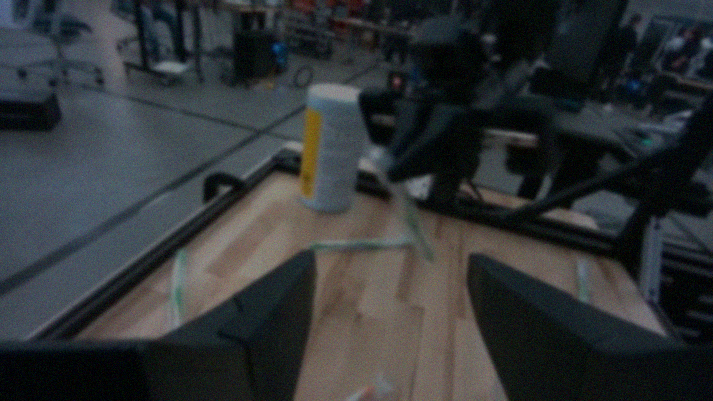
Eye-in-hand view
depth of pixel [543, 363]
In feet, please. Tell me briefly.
The camera is 0.2 feet from pixel [543, 363].
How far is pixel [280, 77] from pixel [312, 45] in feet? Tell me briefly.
Roughly 2.9 feet.
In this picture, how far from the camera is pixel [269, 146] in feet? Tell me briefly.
That's 9.9 feet.
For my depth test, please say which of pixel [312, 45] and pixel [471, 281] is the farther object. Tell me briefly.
Looks like pixel [312, 45].
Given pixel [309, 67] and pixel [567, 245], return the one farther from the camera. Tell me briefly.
Pixel [309, 67] is farther.
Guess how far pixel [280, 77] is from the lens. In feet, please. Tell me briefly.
About 16.4 feet.
